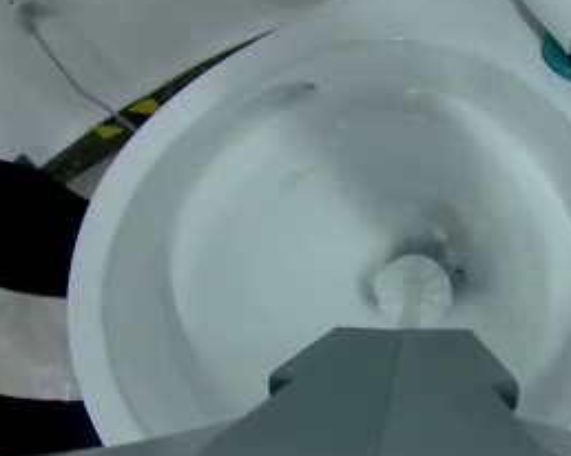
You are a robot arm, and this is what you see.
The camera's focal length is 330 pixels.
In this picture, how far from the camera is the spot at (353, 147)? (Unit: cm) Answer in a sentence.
The distance between the lens and the spot at (353, 147) is 31.2 centimeters.
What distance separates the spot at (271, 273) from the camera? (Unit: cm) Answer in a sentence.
The camera is separated from the spot at (271, 273) by 33.2 centimeters.
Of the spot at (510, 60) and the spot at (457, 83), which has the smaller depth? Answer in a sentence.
Checking the spot at (510, 60) against the spot at (457, 83), the one with less depth is the spot at (510, 60).
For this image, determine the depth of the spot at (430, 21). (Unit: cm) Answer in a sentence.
Seen from the camera, the spot at (430, 21) lies at a depth of 22.2 centimeters.
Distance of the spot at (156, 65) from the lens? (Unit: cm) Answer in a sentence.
The camera is separated from the spot at (156, 65) by 71.3 centimeters.
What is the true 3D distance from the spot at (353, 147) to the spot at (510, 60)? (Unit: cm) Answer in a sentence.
The estimated distance from the spot at (510, 60) to the spot at (353, 147) is 15.9 centimeters.
